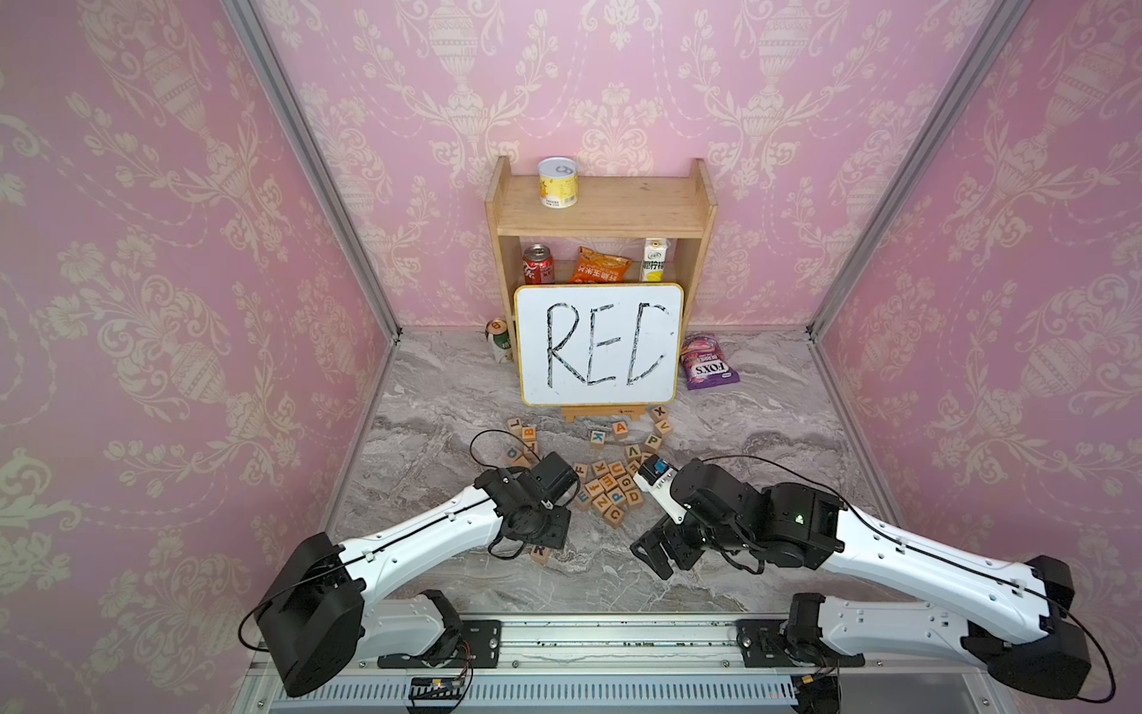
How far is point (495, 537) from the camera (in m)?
0.57
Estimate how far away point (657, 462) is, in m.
0.61
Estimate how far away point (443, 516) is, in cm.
51.7
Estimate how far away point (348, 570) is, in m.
0.43
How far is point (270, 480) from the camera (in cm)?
79.3
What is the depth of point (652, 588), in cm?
81.4
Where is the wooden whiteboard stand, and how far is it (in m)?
(636, 412), 1.009 m
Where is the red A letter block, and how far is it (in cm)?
(618, 429), 99.4 cm
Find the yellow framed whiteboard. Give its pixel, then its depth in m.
(621, 352), 0.955 m
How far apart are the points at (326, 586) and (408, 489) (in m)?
0.47
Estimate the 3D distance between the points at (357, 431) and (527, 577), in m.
0.57
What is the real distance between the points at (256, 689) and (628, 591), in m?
0.64
